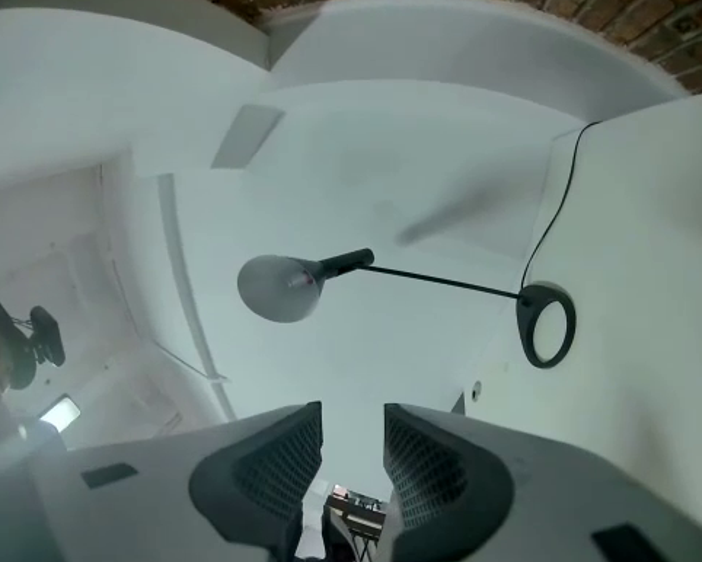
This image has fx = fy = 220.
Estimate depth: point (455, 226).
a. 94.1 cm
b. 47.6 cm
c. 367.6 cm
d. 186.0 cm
b
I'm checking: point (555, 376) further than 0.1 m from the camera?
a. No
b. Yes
b
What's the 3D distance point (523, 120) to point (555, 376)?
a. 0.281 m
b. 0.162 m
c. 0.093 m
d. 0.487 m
d
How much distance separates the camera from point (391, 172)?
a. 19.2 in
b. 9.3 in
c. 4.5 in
a
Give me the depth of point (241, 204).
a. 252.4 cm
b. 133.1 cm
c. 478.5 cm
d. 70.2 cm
d
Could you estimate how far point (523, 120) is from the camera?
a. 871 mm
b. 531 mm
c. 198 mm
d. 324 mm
d
